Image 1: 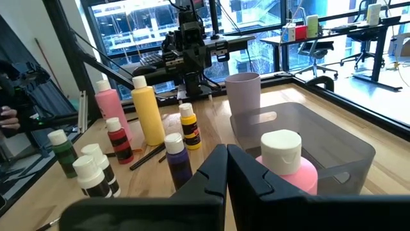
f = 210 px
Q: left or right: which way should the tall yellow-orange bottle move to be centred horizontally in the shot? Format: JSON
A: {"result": "right"}
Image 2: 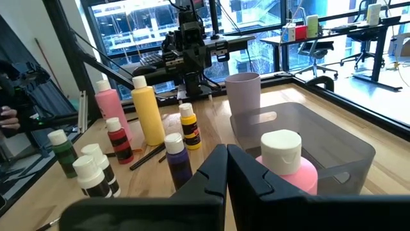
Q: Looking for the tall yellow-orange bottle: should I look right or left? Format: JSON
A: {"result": "left"}
